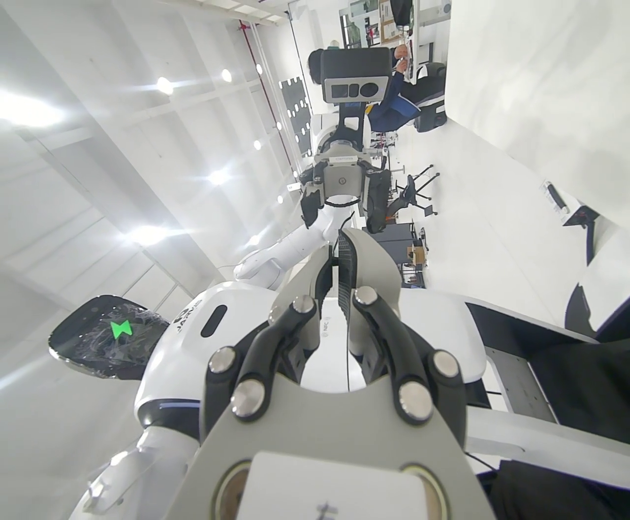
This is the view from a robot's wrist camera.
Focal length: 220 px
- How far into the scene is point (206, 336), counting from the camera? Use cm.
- ~38.2 cm.
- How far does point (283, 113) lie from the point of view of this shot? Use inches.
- ~275.9 in.
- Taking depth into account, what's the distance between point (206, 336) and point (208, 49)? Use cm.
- ~708.7 cm.
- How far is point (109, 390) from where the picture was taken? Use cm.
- ~293.2 cm.
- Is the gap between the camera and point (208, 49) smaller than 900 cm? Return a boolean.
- True
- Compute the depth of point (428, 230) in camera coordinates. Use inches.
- ~158.8 in.
